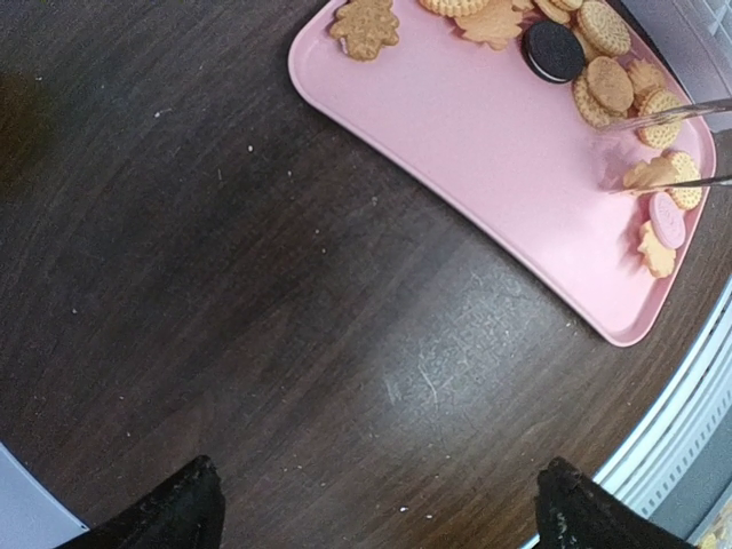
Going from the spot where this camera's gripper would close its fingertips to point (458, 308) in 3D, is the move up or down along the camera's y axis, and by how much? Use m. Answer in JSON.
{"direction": "up", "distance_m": 0.040}

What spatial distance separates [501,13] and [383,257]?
0.171m

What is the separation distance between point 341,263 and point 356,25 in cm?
13.9

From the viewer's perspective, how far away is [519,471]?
247 millimetres

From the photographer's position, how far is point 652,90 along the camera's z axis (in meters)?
0.205

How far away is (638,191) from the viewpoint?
0.711 feet

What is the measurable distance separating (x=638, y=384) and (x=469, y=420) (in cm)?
15.6

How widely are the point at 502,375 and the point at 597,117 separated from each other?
7.42 inches

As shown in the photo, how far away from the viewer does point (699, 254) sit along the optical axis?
256mm

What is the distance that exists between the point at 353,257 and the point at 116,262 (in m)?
0.143

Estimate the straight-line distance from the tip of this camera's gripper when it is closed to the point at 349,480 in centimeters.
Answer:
15.4

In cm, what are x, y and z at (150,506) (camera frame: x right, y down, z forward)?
(-4.8, 4.7, 6.4)

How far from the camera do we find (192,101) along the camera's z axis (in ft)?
0.618

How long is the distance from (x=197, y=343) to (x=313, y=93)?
15.7cm

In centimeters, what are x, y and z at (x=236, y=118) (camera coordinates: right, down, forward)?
(-7.9, -9.5, 19.4)

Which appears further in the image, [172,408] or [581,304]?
[581,304]

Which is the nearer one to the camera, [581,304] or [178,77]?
[178,77]

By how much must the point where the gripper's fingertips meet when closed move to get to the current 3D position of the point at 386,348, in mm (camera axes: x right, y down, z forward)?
(5, -17, 128)

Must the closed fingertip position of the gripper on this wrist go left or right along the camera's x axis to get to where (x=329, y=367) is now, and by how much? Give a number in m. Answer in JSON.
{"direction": "left", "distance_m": 0.028}

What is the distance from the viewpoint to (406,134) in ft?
0.675

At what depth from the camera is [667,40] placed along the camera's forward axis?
0.214 meters

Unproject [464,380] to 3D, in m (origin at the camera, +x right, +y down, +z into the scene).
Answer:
(0.055, 0.058, 0.231)

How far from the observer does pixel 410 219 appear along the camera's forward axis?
21.5cm

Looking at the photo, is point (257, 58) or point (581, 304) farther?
point (581, 304)

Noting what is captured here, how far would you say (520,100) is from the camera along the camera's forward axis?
8.42 inches
